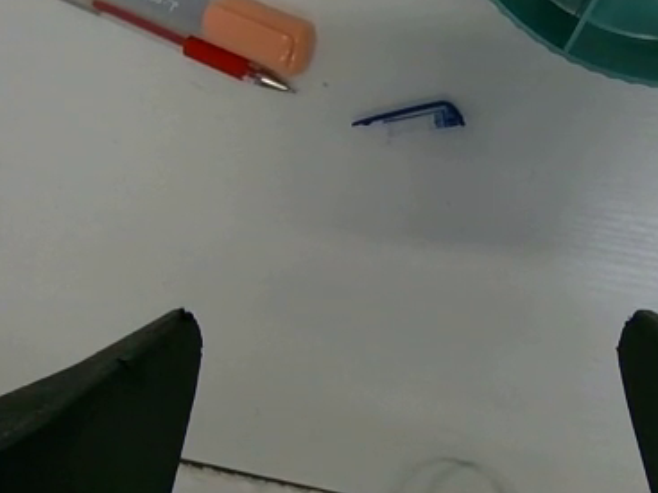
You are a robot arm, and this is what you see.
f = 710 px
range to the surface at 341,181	334 millimeters
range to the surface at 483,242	321 millimeters
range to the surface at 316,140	329 millimeters
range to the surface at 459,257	328 millimeters
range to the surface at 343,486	414 millimeters
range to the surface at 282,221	354 millimeters
